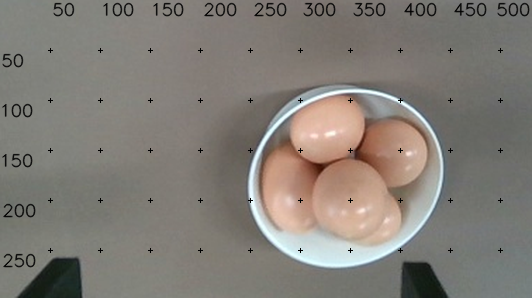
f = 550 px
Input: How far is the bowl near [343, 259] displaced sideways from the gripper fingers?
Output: 5.1 cm right
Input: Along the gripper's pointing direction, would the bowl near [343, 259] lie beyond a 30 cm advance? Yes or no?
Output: No
